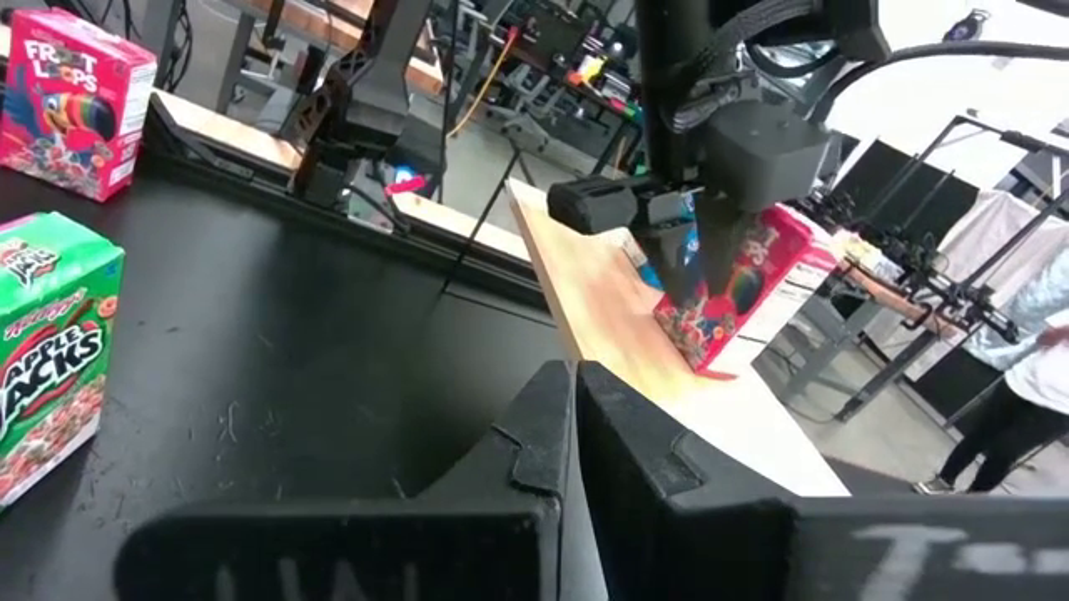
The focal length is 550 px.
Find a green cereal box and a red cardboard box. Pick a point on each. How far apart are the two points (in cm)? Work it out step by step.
Green cereal box: pixel (60, 264), depth ≈ 21.5 cm
Red cardboard box: pixel (725, 326), depth ≈ 37.5 cm
Difference across the image ≈ 32.5 cm
Depth difference = 37.5 - 21.5 = 16.0 cm
Straight-line distance = √(difference across the image² + depth difference²) = √(32.5² + 16.0²) = 36.2 cm
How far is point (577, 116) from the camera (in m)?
4.457
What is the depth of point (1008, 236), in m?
3.199
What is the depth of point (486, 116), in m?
4.354
